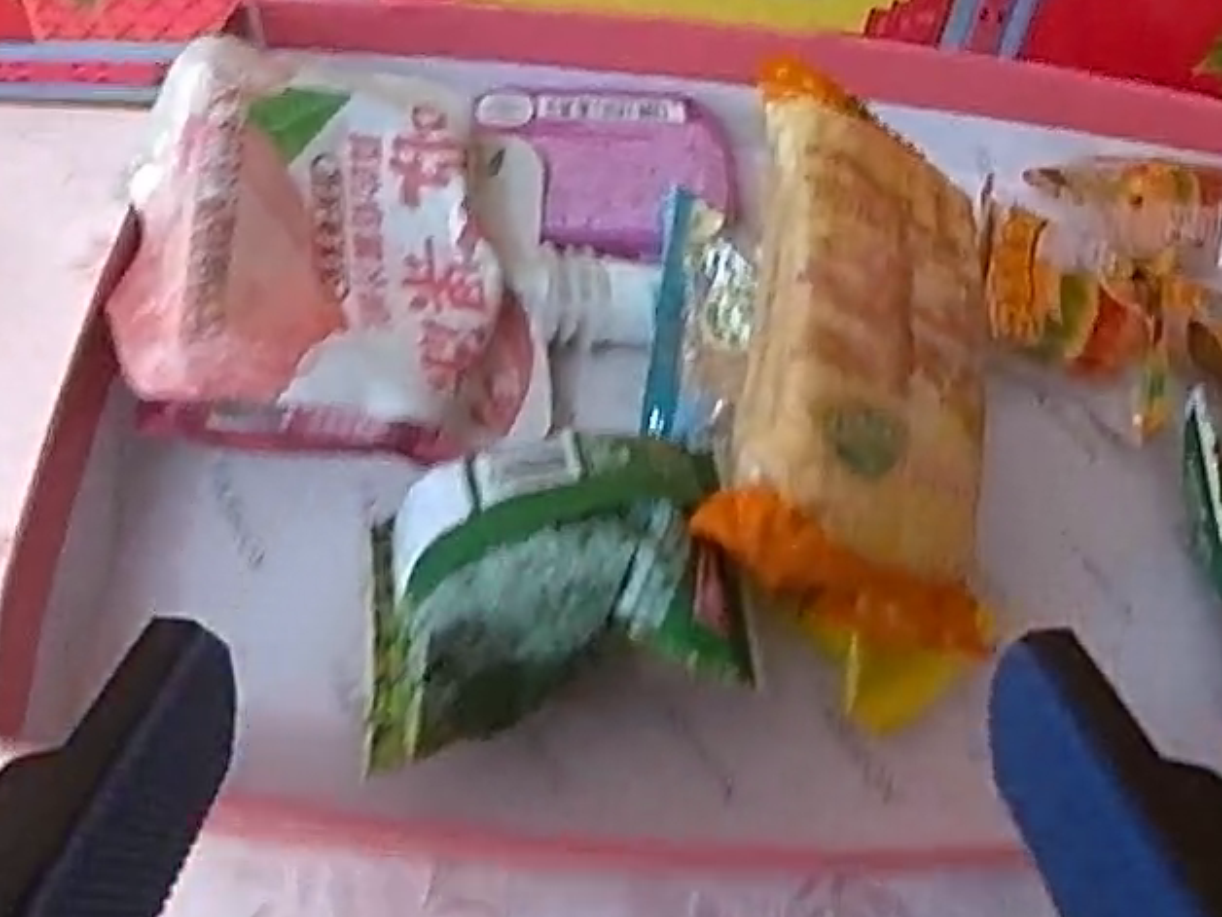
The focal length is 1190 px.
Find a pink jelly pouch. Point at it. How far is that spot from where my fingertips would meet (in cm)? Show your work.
Where the fingertips would meet: pixel (601, 630), depth ≈ 13.1 cm
Pink jelly pouch: pixel (314, 287), depth ≈ 19.4 cm
Forward = object depth − fingertip depth = 19.4 − 13.1 = 6.3 cm
Right of the fingertips ≈ -4.8 cm
Down from the fingertips ≈ -4.0 cm
Total distance = √(forward² + right² + down²) = √(6.3² + (-4.8)² + (-4.0)²) = 8.9 cm
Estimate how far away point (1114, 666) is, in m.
0.200
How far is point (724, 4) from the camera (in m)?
0.256
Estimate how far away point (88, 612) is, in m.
0.181
